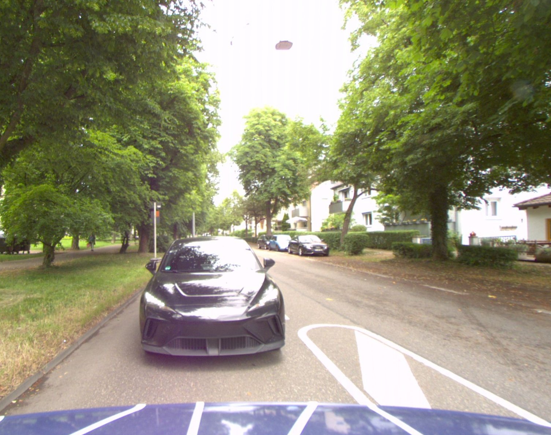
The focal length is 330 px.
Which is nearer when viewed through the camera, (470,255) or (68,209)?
(68,209)

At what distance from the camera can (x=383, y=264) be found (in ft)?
57.2

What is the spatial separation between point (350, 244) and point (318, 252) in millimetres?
1987

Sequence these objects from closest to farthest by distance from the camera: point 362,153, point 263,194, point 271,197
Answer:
point 362,153
point 263,194
point 271,197

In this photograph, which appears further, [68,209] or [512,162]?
[512,162]

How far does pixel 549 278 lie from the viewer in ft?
41.6

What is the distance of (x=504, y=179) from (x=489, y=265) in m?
5.20

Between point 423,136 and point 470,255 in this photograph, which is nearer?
point 423,136

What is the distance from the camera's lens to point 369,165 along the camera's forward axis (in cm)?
1433

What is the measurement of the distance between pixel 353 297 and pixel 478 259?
6951 millimetres

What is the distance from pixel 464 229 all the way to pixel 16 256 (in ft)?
94.9

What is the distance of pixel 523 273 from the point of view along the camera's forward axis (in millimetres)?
12912

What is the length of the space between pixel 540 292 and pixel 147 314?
10623 mm

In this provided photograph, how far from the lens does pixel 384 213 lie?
28780 millimetres

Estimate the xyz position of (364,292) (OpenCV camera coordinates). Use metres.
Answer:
(2.25, 2.04, 9.69)

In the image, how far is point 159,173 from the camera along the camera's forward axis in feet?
53.2

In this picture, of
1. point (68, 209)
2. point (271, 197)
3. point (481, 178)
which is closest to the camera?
point (68, 209)

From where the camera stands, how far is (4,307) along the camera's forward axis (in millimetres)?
5581

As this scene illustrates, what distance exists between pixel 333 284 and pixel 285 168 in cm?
2662

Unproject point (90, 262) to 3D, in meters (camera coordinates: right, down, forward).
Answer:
(-9.46, 2.26, 15.38)

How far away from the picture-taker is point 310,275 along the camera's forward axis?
13.0 metres

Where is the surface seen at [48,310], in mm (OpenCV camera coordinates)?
(-4265, 1752, 5429)

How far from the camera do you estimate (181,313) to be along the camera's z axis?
360 centimetres
